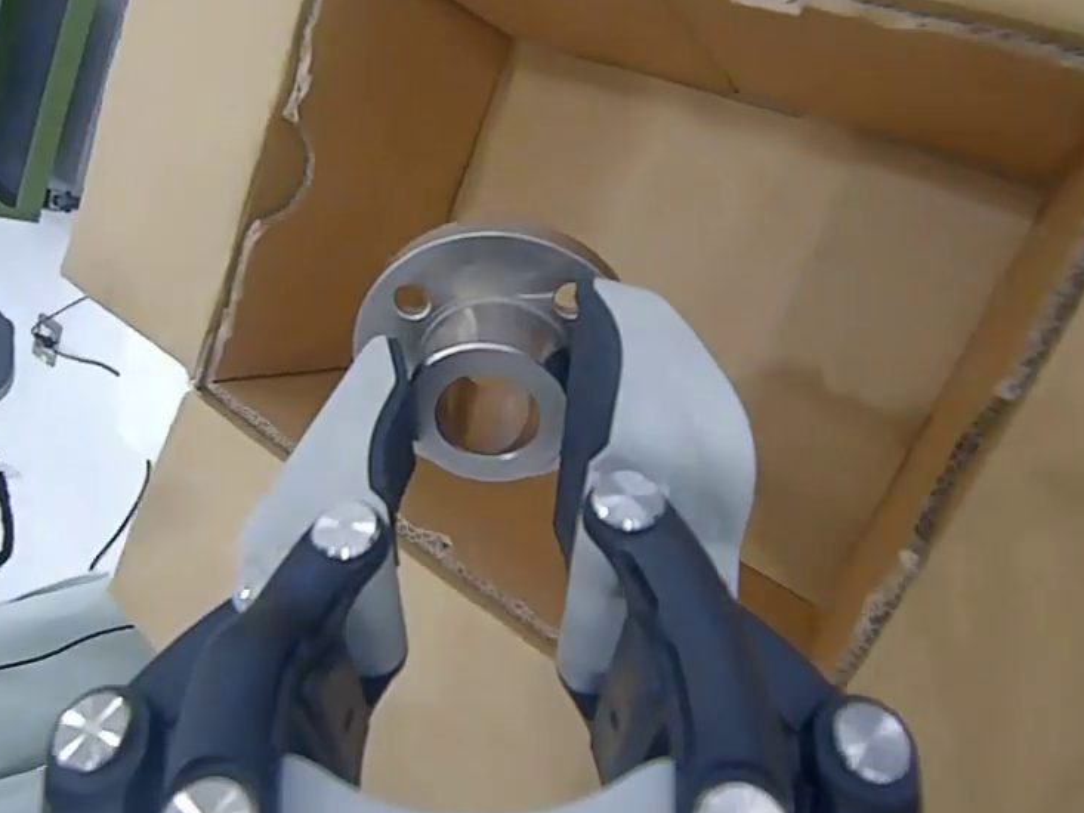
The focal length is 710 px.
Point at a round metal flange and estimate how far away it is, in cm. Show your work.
Location: (478, 303)
Edges: (437, 463), (504, 227)
Size in pixels = √((504 - 437)² + (463 - 227)²) = 245 px
Real size ≈ 4.5 cm
Depth = focal length × real size / size in pixels = 710 × 4.5 / 245 = 13.0 cm
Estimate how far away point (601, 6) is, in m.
0.291
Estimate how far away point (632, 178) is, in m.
0.391
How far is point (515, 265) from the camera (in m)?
0.131
